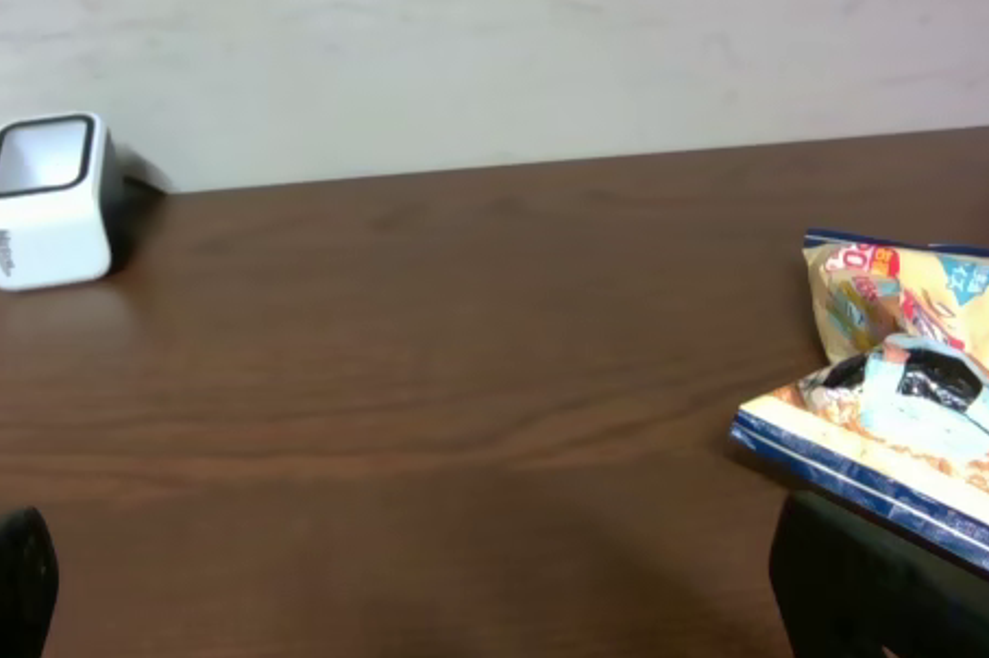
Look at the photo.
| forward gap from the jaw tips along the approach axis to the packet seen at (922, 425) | 14.2 centimeters |
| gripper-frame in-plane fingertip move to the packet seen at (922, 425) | right by 18.7 centimeters; down by 7.1 centimeters |
